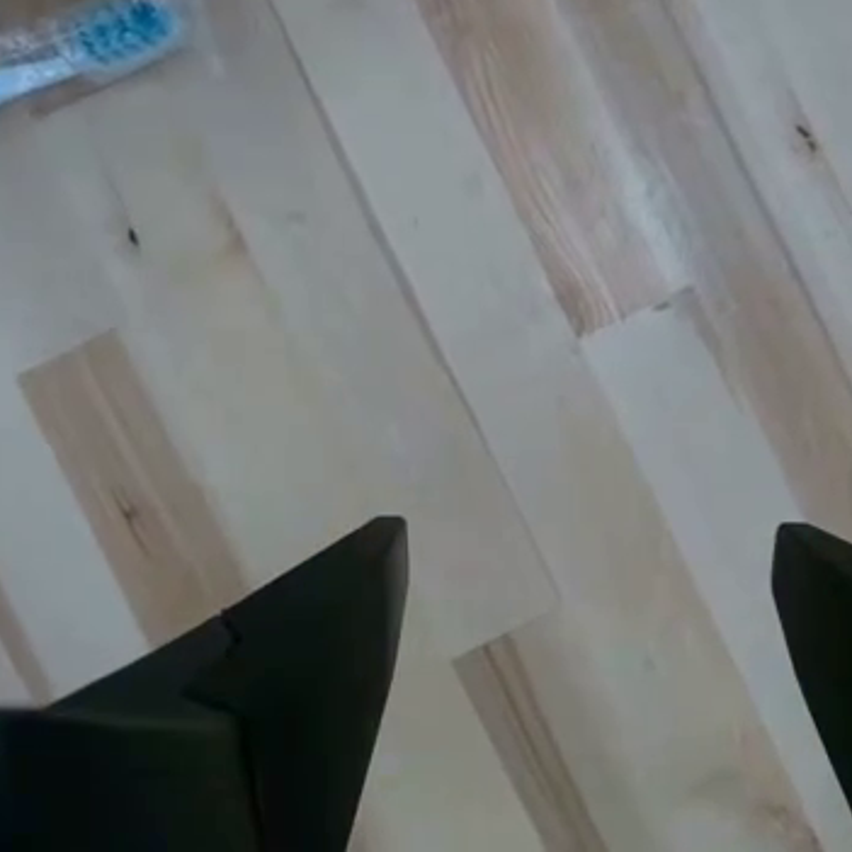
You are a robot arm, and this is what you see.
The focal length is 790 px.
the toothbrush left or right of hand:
left
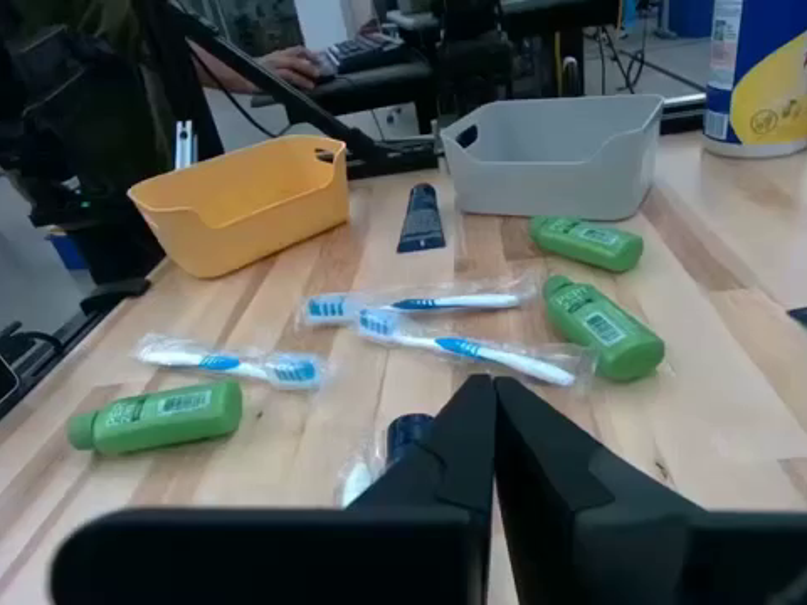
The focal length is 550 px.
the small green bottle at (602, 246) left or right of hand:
right
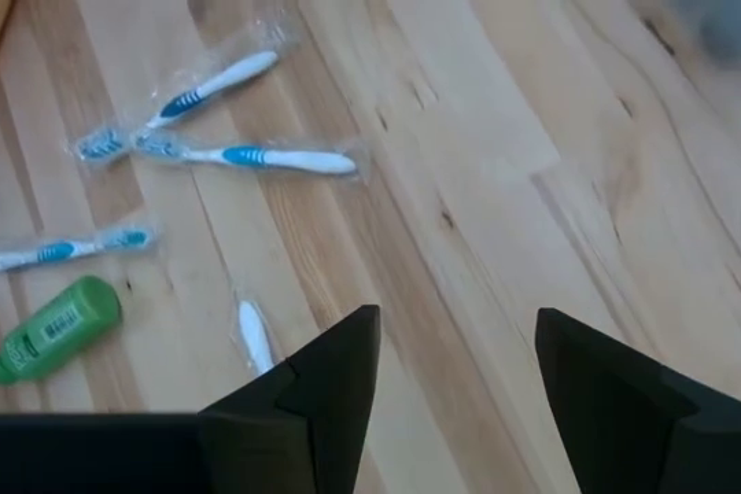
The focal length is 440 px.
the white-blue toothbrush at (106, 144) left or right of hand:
left
